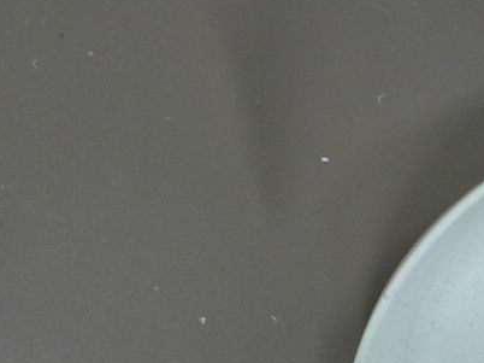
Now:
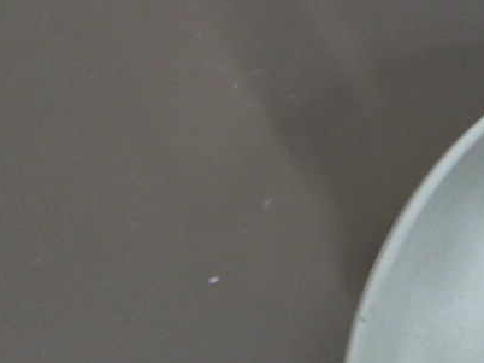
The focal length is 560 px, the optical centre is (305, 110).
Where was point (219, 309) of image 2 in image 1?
[328, 183]
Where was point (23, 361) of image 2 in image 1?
[144, 208]
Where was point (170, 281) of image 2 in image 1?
[287, 152]
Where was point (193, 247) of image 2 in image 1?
[312, 123]
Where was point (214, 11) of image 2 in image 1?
out of view
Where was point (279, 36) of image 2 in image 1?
out of view
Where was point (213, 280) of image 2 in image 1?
[327, 156]
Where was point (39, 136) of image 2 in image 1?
out of view
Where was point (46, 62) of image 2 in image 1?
out of view
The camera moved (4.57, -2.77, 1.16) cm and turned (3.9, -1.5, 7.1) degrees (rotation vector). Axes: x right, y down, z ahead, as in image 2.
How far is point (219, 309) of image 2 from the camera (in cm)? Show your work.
In image 1: (328, 183)
Lens distortion: small
With the camera's turn undone = (328, 183) rotated by (-3.9, 1.5, -7.1) degrees = (354, 218)
Parallax in x = 354 - 219 = 135 px
Pixels from centre = 354 - 305 = 49 px
Depth = (focal length · move right - pixels from centre · move ahead) / parallax = (560 · 4.57 - 49 · 1.16) / 135 = (2559.2 - 56.84) / 135 = 2502.36 / 135 = 18.5 cm
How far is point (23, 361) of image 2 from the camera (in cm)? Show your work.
In image 1: (144, 208)
Lens distortion: small
With the camera's turn undone = (144, 208) rotated by (-3.9, 1.5, -7.1) degrees = (173, 265)
Parallax in x = 173 - 23 = 150 px
Pixels from centre = 173 - 305 = -132 px
Depth = (focal length · move right - pixels from centre · move ahead) / parallax = (560 · 4.57 - (-132) · 1.16) / 150 = (2559.2 - (-153.12)) / 150 = 2712.32 / 150 = 18.1 cm
